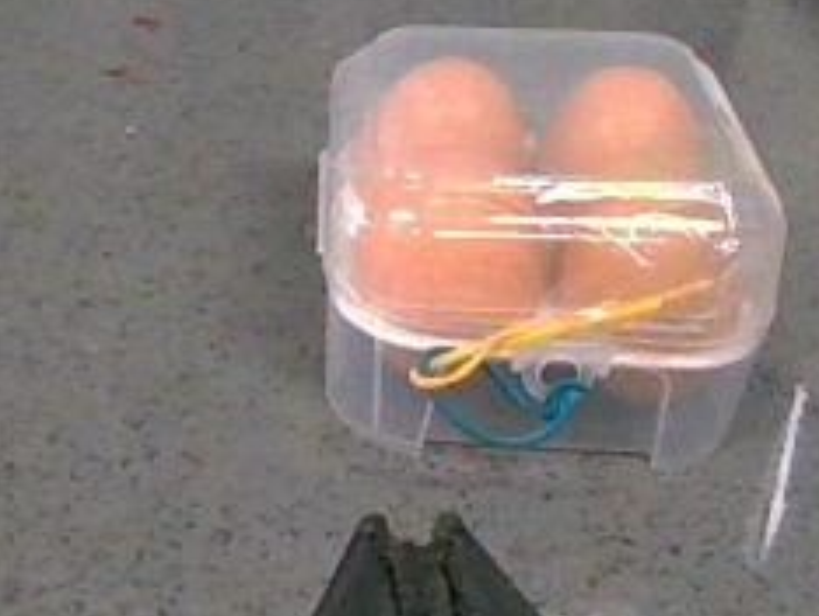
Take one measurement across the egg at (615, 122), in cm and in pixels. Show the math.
Physical span ≈ 3.4 cm
Edges: (551, 122), (694, 122)
Span in pixels = 694 - 551 = 143 px
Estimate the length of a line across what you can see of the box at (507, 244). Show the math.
Physical span ≈ 10.1 cm
Edges: (321, 239), (783, 252)
Span in pixels = sqrt((783 - 321)^2 + (252 - 239)^2) = 462 px
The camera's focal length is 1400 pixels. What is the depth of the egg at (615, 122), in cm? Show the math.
Distance from the camera = focal length * physical span / span in pixels = 1400 * 3.4 / 143 = 33.3 cm
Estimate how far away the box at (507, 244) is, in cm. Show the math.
Distance from the camera = focal length * physical span / span in pixels = 1400 * 10.1 / 462 = 30.6 cm
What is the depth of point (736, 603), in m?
0.285
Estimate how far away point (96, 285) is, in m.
0.371
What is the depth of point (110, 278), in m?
0.373
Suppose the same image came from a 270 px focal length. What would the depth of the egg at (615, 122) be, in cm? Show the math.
Distance from the camera = focal length * physical span / span in pixels = 270 * 3.4 / 143 = 6.4 cm
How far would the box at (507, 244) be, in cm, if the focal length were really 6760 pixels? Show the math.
Distance from the camera = focal length * physical span / span in pixels = 6760 * 10.1 / 462 = 147.8 cm
